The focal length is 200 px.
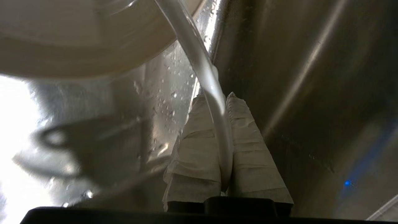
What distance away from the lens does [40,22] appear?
10.9 cm

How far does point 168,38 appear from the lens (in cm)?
15.4

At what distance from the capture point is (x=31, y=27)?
108 mm

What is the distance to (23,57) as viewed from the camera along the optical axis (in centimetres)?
10.8

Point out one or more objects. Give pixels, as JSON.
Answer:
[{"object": "white spoon", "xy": [199, 59]}]
